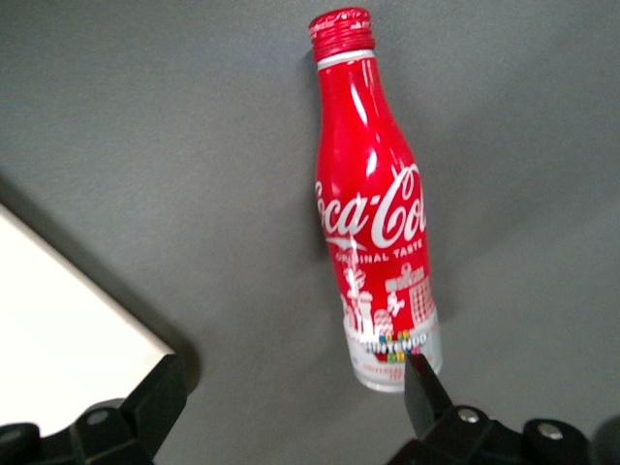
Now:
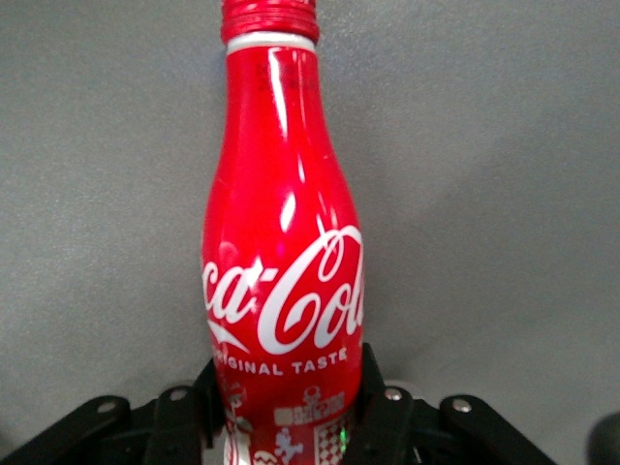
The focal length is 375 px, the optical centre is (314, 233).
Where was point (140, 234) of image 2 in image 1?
[253, 191]
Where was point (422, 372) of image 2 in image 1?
[453, 274]
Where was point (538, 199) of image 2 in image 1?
[533, 141]
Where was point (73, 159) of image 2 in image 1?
[206, 144]
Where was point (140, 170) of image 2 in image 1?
[251, 146]
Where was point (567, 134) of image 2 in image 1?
[554, 90]
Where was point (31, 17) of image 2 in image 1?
[174, 51]
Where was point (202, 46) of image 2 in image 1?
[286, 56]
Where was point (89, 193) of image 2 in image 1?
[218, 166]
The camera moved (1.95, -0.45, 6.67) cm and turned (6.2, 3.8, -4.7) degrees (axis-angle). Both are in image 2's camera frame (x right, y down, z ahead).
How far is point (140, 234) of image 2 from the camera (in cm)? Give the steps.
Same point in image 1: (253, 191)
Lens distortion: small
Without the rotation = (253, 191) rotated by (-6.2, -3.8, 4.7) degrees = (230, 226)
Parallax in x = 230 - 140 = 90 px
Pixels from centre = 230 - 314 = -84 px
Depth = (focal length * move right - pixels from centre * move ahead) / parallax = (375 * 1.95 - (-84) * 6.67) / 90 = (731.25 - (-560.28)) / 90 = 1291.53 / 90 = 14.4 cm
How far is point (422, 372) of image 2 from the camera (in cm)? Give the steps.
Same point in image 1: (453, 274)
Lens distortion: small
Without the rotation = (453, 274) rotated by (-6.2, -3.8, 4.7) degrees = (422, 325)
Parallax in y = 325 - 372 = -47 px
Pixels from centre = 325 - 233 = 92 px
Depth = (focal length * move down - pixels from centre * move ahead) / parallax = (375 * (-0.45) - 92 * 6.67) / (-47) = (-168.75 - 613.64) / (-47) = -782.39 / (-47) = 16.6 cm
